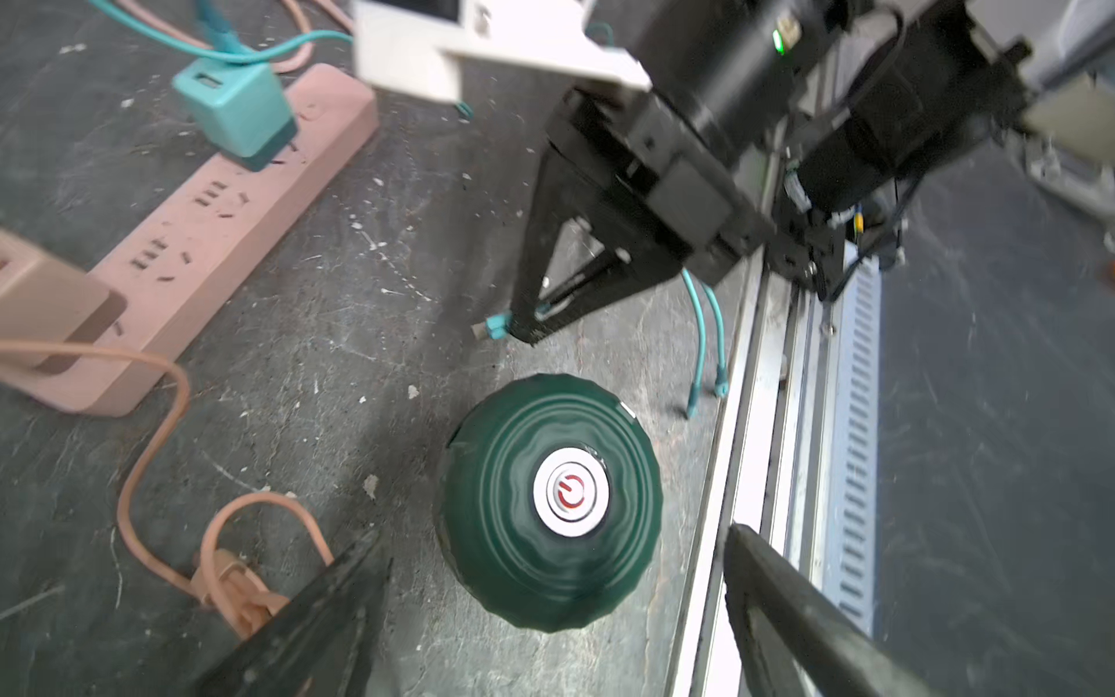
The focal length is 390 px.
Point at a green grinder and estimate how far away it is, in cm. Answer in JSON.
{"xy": [549, 501], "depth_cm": 12.2}
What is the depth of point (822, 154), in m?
0.33
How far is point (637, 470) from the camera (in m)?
0.14
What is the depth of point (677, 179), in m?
0.12
